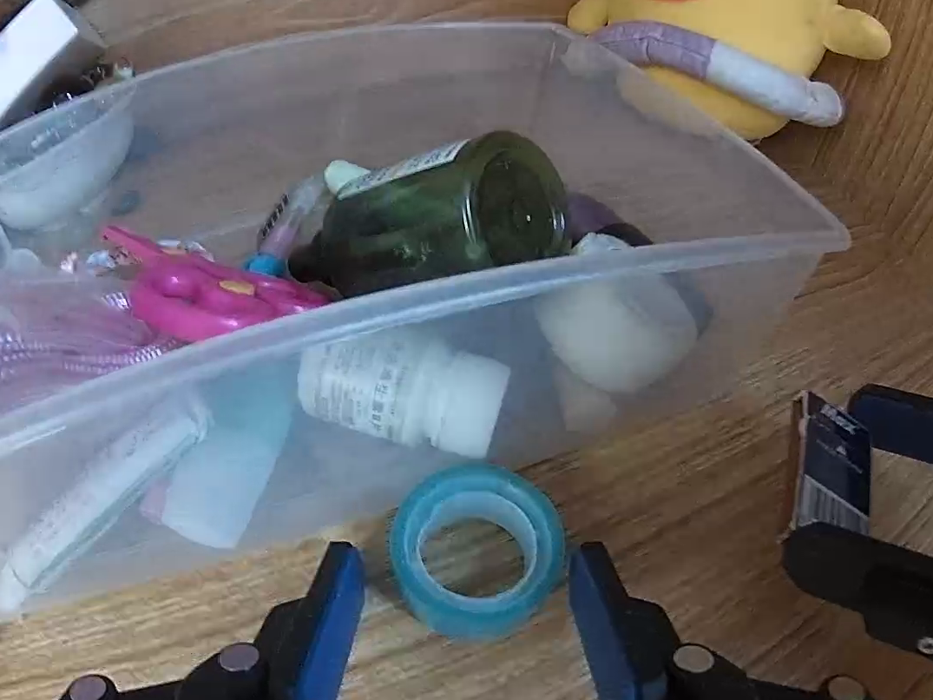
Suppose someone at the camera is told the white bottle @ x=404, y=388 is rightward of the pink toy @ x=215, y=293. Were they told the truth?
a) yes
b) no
a
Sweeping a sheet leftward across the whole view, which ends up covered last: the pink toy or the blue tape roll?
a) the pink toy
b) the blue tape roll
a
